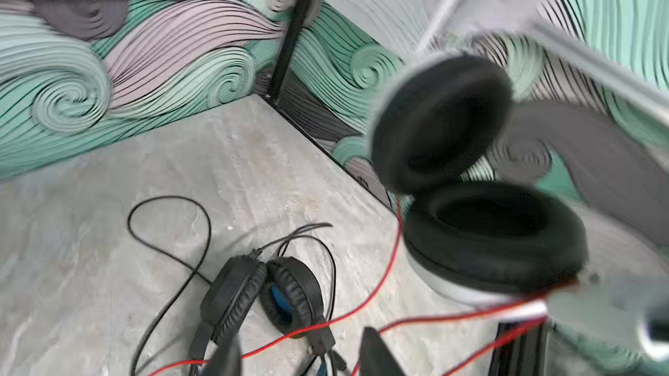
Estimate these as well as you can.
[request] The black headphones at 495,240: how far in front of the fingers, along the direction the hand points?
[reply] Roughly 7.3 centimeters.
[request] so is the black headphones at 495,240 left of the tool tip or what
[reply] No
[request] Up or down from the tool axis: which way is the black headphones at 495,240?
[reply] Down.
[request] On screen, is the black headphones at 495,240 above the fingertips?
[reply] Yes.
